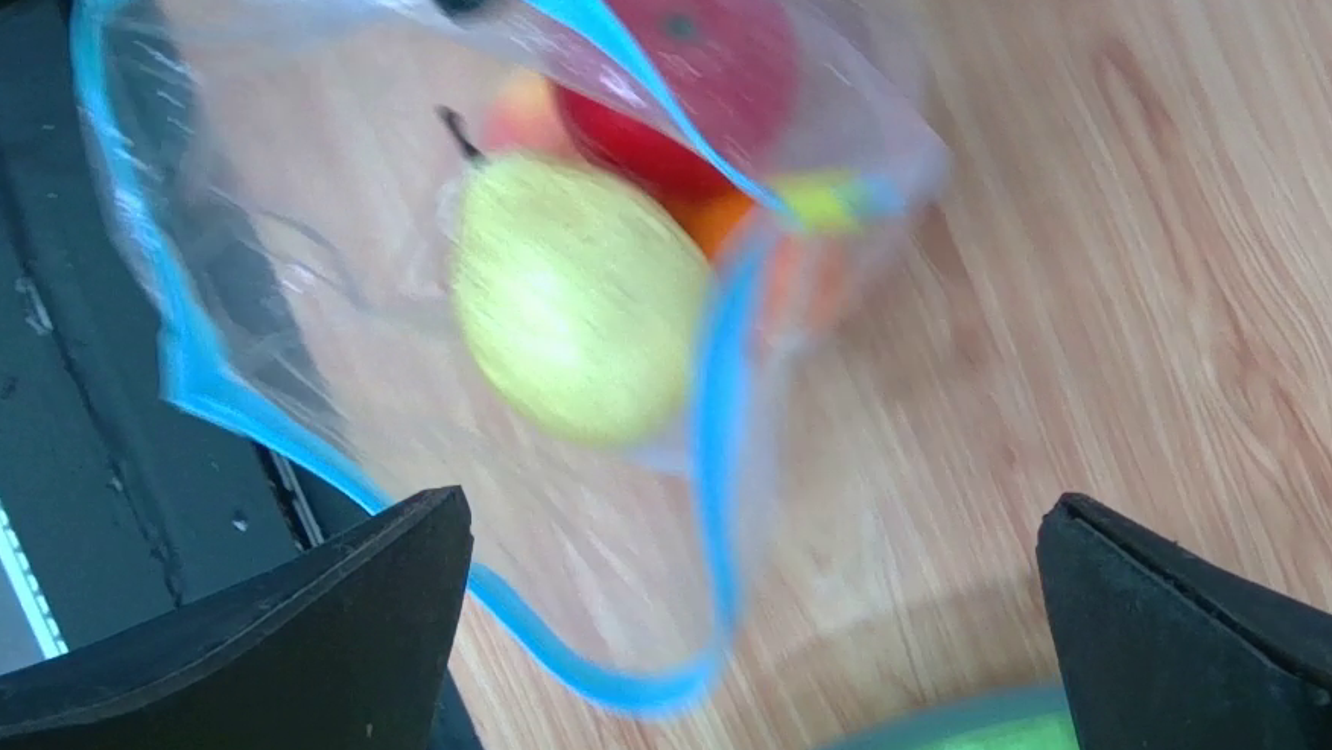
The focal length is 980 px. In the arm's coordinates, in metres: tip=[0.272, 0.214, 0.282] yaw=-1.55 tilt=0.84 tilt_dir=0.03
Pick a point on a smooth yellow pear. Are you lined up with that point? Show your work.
Smooth yellow pear: pixel (584, 277)
Spot straight below the gripper: (763, 419)
Gap right in the picture: about -0.054 m
Gap up in the picture: about 0.050 m
Picture right, in the arm's axes = (cos(yaw), sin(yaw)) = (cos(-1.55), sin(-1.55)) = (0.021, -1.000)
Picture up, in the arm's axes = (-sin(yaw), cos(yaw)) = (1.000, 0.021)
Move = gap right * picture right + gap up * picture up = -0.054 * (0.021, -1.000) + 0.050 * (1.000, 0.021) = (0.049, 0.055) m
Goal = tip + move = (0.272, 0.214) + (0.049, 0.055) = (0.321, 0.269) m
Distance to move = sqrt(0.049^2 + 0.055^2) = 0.074 m
Lined up (within 0.02 m)? 0.074 >= 0.02, so no
